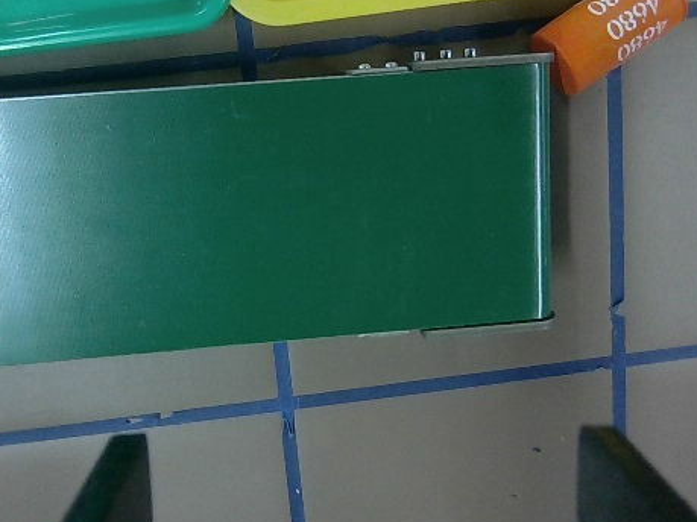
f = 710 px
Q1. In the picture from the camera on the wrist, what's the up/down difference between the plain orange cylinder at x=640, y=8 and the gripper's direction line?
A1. up 13.7 cm

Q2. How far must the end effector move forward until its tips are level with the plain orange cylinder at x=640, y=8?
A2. 27.5 cm

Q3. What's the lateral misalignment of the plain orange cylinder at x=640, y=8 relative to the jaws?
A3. right 18.4 cm

